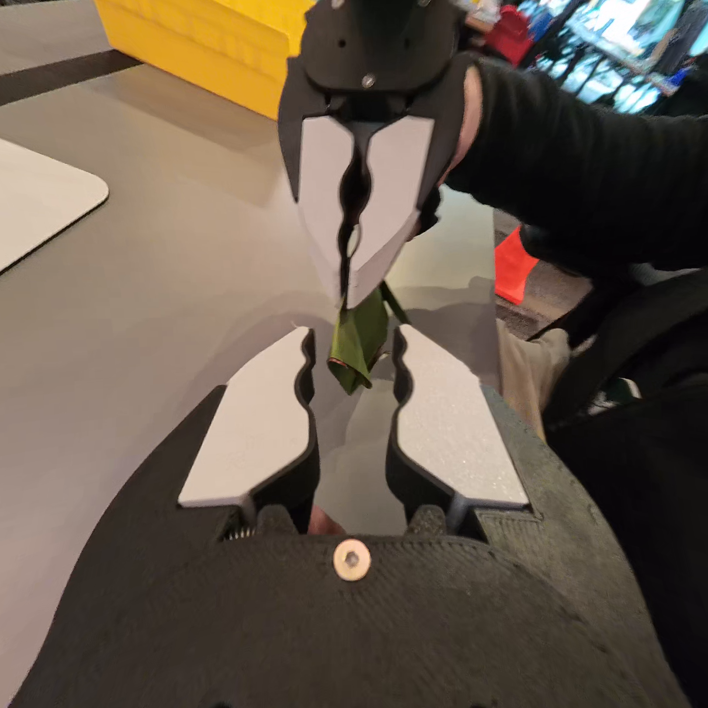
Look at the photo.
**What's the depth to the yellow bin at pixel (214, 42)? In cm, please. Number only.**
38.7

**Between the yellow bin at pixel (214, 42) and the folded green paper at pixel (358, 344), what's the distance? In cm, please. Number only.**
50.3

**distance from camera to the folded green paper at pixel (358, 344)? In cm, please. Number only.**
14.8

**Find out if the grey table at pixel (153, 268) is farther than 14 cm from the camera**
Yes.

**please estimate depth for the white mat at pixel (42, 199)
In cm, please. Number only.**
25.7

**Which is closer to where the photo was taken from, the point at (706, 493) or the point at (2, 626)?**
point at (2, 626)

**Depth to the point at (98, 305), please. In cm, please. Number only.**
22.4

